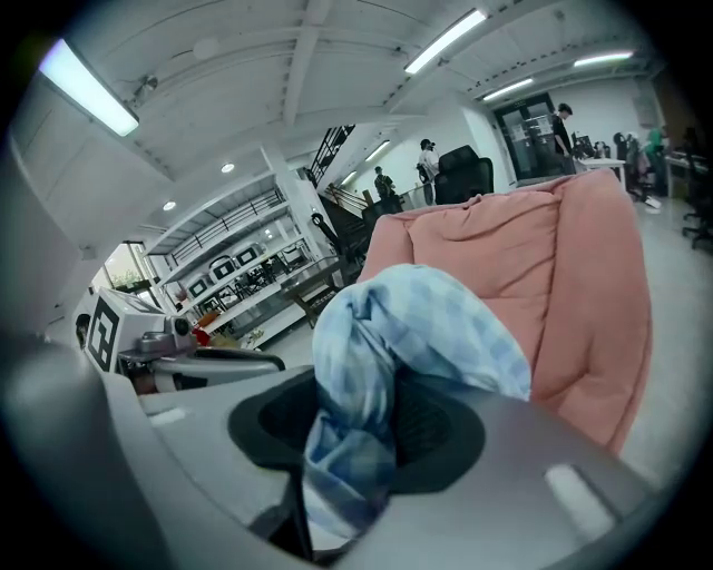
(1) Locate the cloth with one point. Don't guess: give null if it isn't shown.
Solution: (413, 323)
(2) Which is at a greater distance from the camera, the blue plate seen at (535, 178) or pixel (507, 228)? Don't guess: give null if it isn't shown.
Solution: null
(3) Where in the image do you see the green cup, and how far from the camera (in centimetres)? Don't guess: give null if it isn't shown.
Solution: null
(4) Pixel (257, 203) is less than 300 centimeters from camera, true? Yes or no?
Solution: Yes.
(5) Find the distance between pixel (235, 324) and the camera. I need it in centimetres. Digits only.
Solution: 228.2
